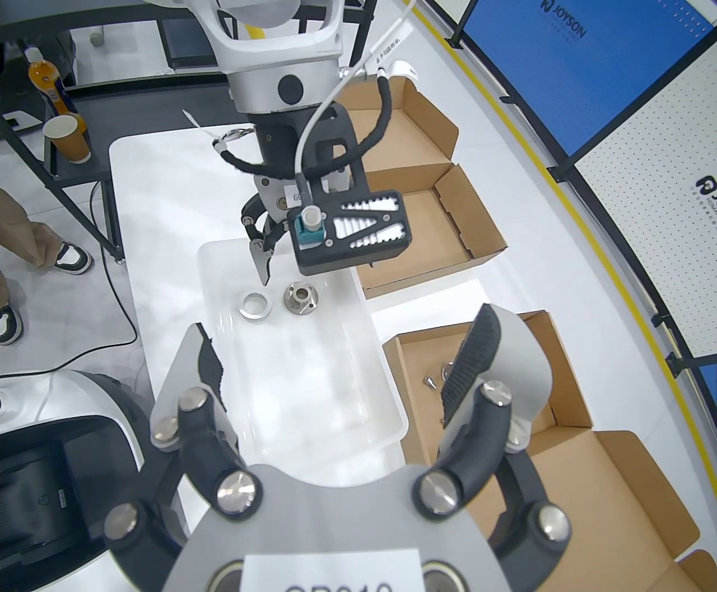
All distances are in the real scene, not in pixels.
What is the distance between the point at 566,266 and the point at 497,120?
1111mm

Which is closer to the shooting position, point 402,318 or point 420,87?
point 402,318

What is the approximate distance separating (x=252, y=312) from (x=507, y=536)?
0.395 meters

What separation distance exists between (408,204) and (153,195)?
1.518ft

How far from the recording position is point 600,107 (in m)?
1.423

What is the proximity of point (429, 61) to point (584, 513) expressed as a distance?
2456mm

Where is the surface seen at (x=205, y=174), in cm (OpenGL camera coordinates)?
(-25.4, 21.1, -47.1)

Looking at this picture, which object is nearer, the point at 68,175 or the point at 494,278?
the point at 68,175

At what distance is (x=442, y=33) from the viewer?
2040 mm

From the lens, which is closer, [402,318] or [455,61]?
[402,318]

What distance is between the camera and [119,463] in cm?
58.0

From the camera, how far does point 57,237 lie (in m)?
0.830

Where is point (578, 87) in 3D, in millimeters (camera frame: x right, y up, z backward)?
(1385, 1247, -1474)

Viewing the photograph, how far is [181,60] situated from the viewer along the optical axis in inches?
49.16

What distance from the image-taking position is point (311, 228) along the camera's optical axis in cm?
13.6

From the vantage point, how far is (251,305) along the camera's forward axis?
41.3 cm

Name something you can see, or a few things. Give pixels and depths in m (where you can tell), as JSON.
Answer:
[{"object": "paper cup", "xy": [68, 137], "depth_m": 0.571}, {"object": "hub", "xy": [301, 297], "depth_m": 0.433}, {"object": "bottle", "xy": [47, 84]}]

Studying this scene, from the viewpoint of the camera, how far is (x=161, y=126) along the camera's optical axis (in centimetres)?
86.7
